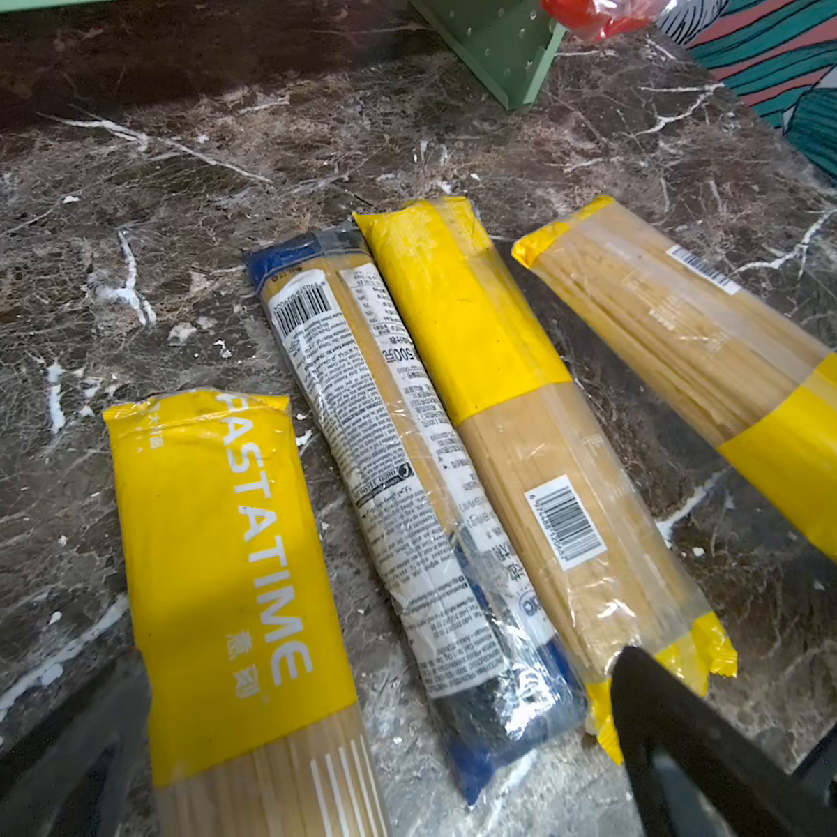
1. Robot, is the PASTATIME pack at (227,566) under 6 centimetres from your finger tips? (yes/no)
no
